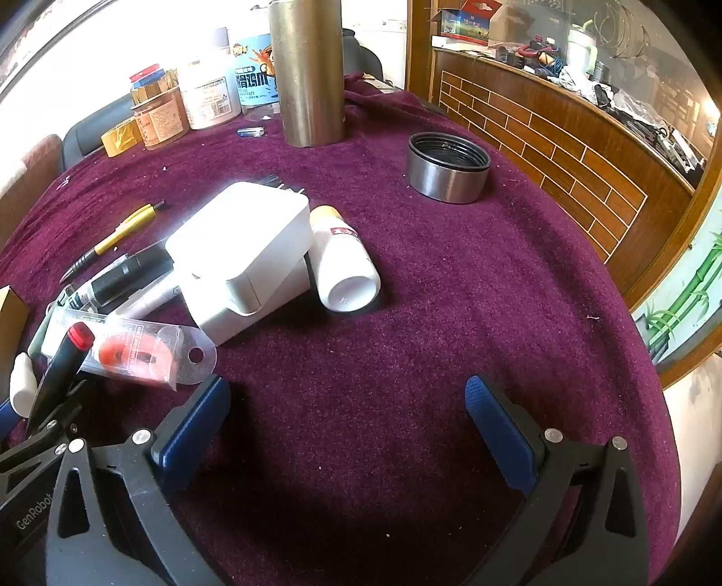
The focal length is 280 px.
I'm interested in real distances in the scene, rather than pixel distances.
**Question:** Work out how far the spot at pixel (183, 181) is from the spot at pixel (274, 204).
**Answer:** 7.4 inches

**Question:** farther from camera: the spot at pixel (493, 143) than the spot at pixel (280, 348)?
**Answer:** yes

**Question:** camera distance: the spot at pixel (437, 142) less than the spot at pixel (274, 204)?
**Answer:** no

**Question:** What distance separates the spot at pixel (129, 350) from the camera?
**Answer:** 4.0 inches

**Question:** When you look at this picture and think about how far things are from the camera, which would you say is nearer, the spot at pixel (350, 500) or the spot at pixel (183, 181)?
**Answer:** the spot at pixel (350, 500)

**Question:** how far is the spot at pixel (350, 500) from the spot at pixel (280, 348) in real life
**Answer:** 2.8 inches

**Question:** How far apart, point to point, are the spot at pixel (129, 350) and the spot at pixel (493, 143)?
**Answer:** 39.3 inches

